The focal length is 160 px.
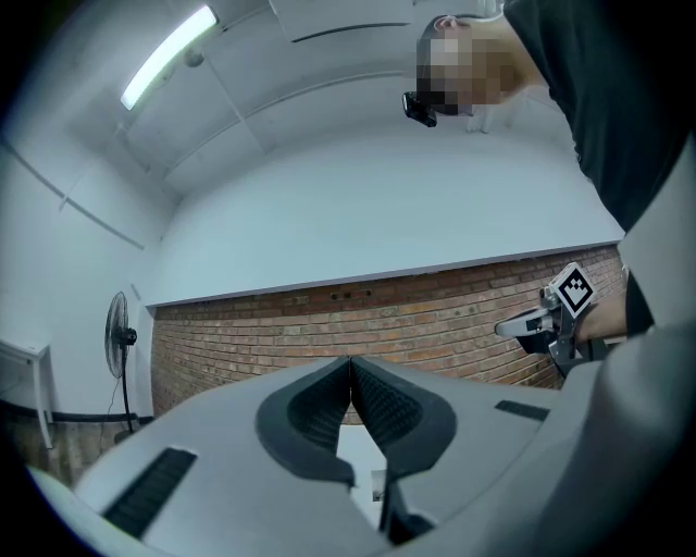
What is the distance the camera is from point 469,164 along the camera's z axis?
2.890 ft

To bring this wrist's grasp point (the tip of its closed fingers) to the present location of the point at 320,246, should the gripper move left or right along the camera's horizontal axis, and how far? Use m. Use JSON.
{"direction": "left", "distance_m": 0.166}

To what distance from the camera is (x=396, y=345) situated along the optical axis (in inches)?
30.60

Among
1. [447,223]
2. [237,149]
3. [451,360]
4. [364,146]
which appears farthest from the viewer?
[237,149]

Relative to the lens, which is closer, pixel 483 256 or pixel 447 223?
pixel 483 256

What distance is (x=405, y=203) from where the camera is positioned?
86.9 centimetres

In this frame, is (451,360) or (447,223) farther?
(447,223)

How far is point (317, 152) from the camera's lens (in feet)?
3.955

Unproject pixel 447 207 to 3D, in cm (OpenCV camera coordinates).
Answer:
(56.8, -41.3, 81.4)

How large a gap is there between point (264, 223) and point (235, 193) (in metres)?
0.709

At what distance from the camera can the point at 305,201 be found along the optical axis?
1.020m

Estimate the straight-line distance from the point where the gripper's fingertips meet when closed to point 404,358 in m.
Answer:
0.776

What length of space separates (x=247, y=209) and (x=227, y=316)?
0.845 metres

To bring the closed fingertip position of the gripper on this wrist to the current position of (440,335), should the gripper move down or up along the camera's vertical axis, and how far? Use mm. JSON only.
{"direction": "down", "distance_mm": 237}

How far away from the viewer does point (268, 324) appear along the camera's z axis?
37.03 inches

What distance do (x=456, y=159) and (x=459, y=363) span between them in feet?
4.444

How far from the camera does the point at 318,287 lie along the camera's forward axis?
3.133 ft

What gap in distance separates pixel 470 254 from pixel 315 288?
0.867m

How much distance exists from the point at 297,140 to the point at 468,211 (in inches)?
67.91

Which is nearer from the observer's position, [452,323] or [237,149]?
[452,323]

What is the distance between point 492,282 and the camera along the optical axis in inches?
29.89

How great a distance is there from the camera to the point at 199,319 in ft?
3.512

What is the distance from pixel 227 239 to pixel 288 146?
45.65 inches

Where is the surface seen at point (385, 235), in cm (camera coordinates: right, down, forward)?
(19.1, -22.7, 82.8)

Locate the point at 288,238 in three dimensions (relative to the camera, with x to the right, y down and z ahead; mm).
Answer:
(-366, -243, 943)

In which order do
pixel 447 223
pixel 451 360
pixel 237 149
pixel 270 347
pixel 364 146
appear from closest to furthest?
pixel 451 360
pixel 447 223
pixel 270 347
pixel 364 146
pixel 237 149

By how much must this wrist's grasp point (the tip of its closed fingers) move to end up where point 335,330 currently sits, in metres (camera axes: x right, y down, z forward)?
(-0.081, 0.226, 0.748)
